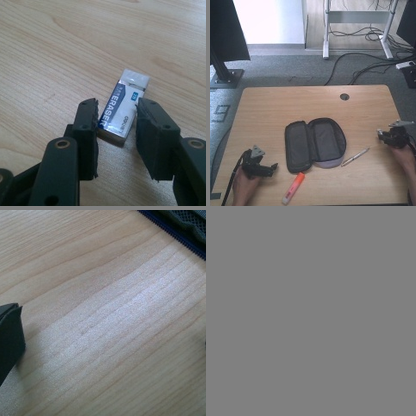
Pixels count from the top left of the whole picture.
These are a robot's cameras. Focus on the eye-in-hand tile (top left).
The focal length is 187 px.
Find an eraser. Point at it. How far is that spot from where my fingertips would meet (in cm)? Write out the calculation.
Where the fingertips would meet: at (115, 113), depth ≈ 11.2 cm
Eraser: at (123, 110), depth ≈ 9.6 cm
Forward = object depth - fingertip depth = 9.6 - 11.2 = -1.6 cm
Right of the fingertips ≈ 0.3 cm
Down from the fingertips ≈ -0.3 cm
Distance = √(forward² + right² + down²) = √((-1.6)² + 0.3² + (-0.3)²) = 1.7 cm
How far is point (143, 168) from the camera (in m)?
0.103
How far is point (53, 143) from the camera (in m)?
0.068
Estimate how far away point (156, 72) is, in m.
0.130
